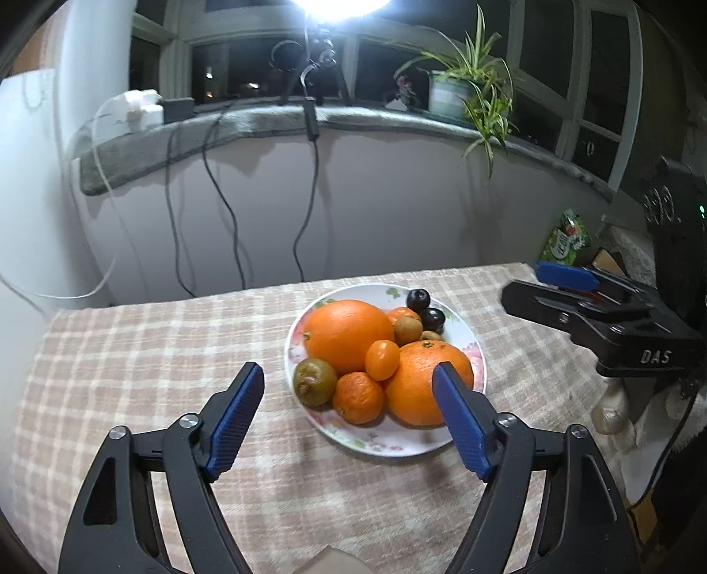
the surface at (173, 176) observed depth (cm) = 33.9
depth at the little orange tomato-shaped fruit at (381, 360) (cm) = 18.0
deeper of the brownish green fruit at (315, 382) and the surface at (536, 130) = surface at (536, 130)
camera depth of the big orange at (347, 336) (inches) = 7.7
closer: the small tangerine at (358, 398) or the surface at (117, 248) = small tangerine at (358, 398)
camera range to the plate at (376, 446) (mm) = 167
